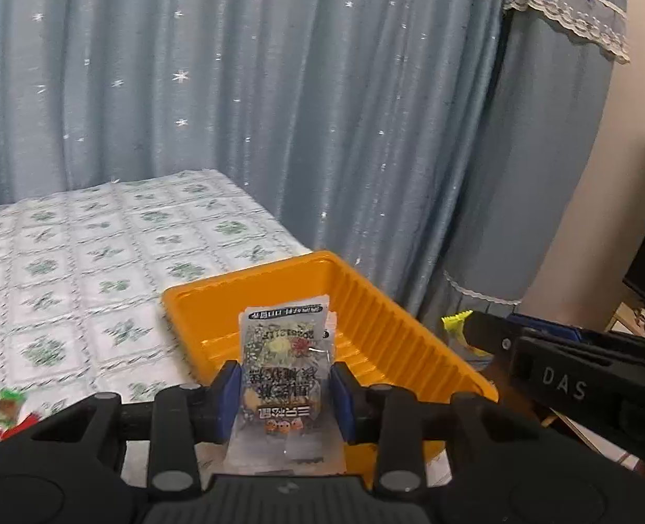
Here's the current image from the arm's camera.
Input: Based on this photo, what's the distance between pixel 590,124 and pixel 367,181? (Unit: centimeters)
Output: approx. 80.2 centimeters
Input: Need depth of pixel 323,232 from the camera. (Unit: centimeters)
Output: approx. 110.8 centimeters
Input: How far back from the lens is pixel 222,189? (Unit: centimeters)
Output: approx. 74.3 centimeters
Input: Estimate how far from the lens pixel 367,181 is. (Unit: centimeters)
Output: approx. 128.1 centimeters
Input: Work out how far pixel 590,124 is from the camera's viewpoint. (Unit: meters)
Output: approx. 0.981 meters
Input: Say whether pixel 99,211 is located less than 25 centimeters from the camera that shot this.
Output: no
